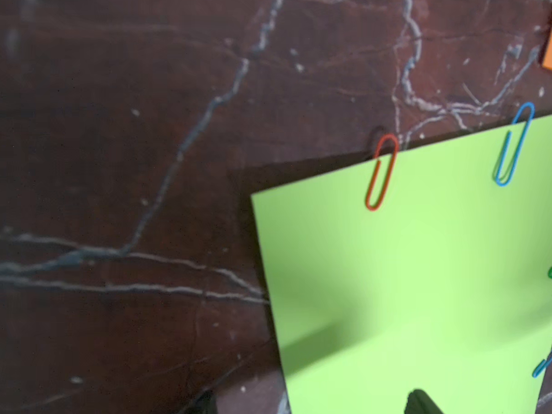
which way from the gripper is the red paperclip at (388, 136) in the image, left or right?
right
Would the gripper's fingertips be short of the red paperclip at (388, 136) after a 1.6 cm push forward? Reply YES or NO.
YES
